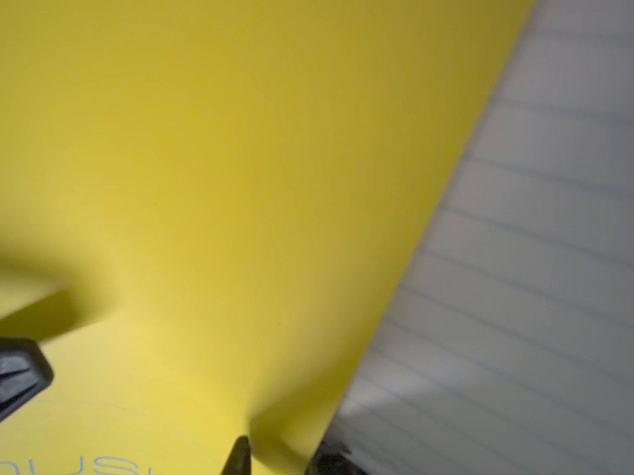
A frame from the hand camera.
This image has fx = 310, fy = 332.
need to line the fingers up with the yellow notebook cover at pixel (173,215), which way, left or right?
left
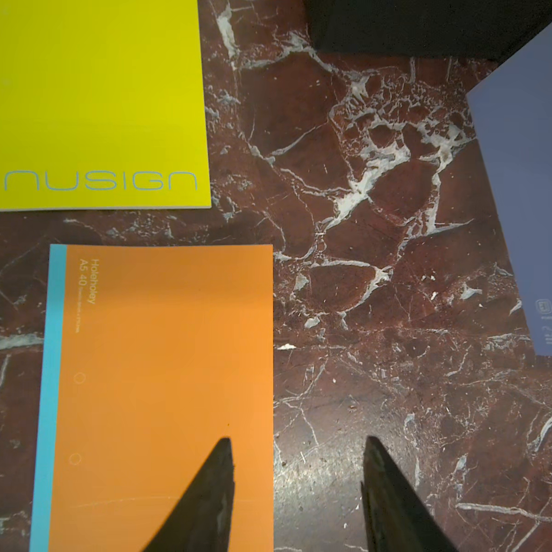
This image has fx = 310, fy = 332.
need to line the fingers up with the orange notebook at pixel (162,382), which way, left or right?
left
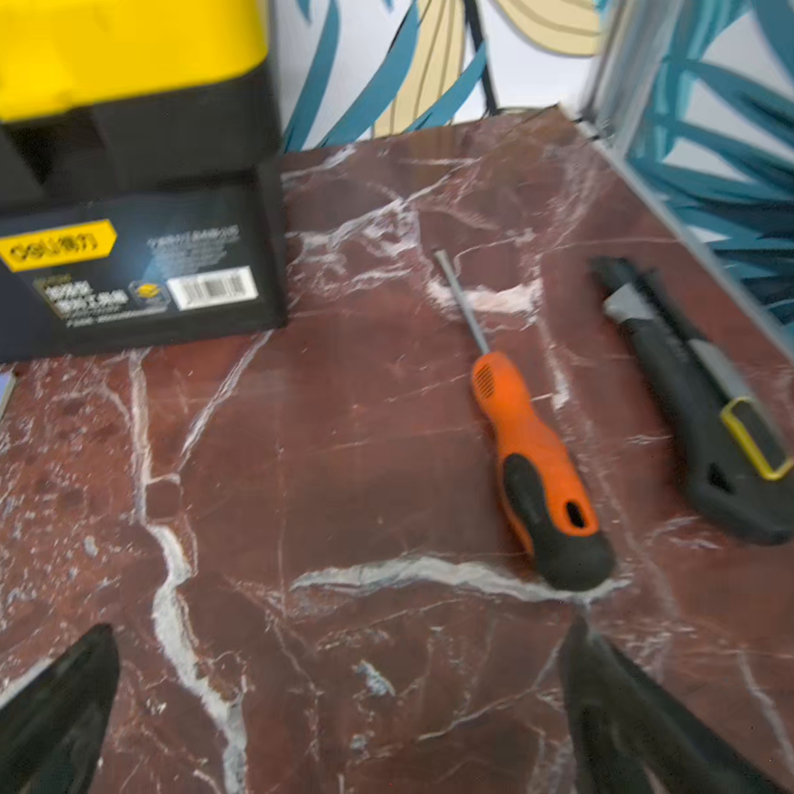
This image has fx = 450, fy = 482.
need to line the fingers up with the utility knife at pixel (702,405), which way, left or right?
right
